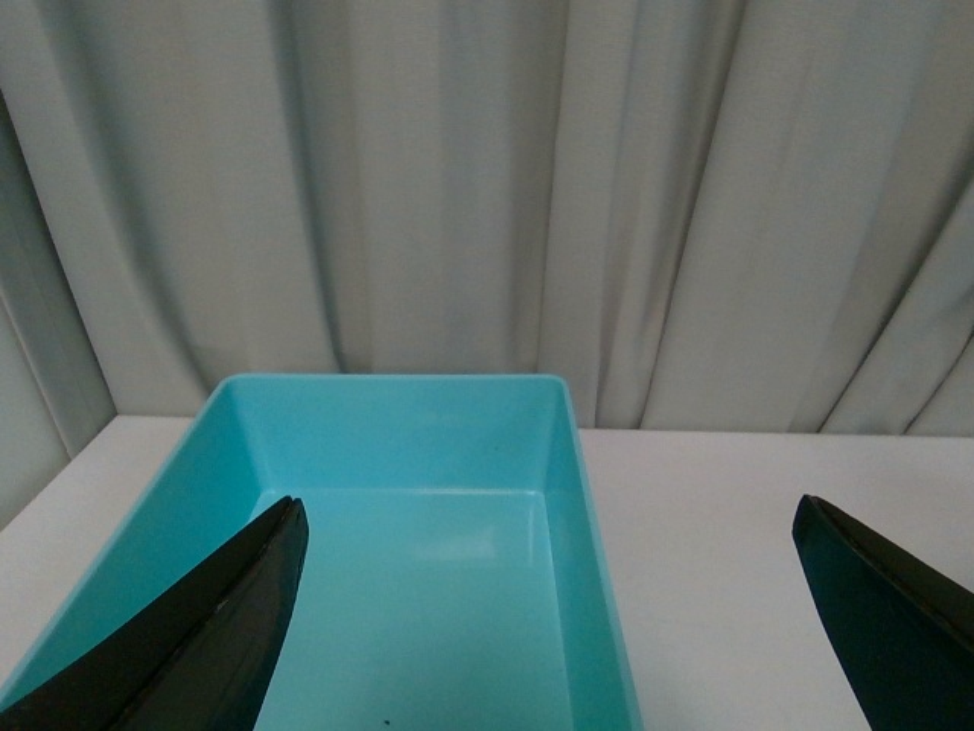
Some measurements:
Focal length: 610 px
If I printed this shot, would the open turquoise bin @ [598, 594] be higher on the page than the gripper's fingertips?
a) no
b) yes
a) no
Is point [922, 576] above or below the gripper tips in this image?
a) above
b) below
b) below
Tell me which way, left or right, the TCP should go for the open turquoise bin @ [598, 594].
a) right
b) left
a) right
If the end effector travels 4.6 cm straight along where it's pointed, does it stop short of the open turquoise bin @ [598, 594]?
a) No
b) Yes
b) Yes
